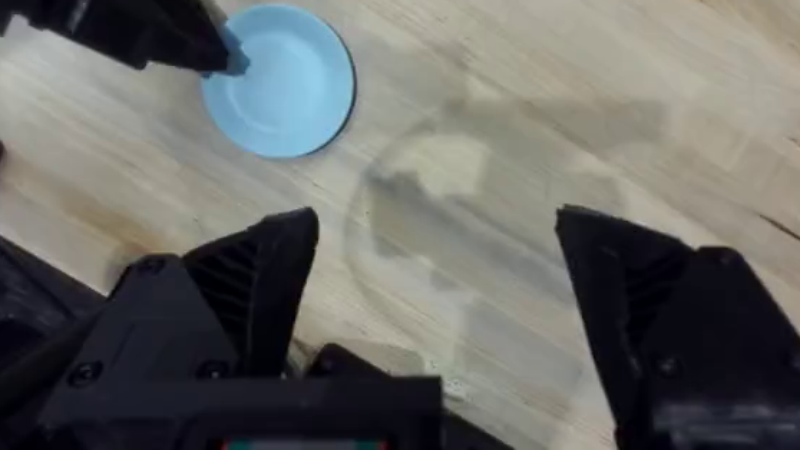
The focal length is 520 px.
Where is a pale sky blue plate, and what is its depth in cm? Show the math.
Position in the image: (278, 106)
Opposite edges: (254, 153), (310, 13)
Apparent span = √((310 - 254)² + (153 - 13)²) = 151 px
Physical span ≈ 11.4 cm
Depth = focal length · physical span / apparent span = 520 · 11.4 / 151 = 39.3 cm
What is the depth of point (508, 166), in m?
0.41
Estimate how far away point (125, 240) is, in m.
0.42
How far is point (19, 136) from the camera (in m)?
0.41
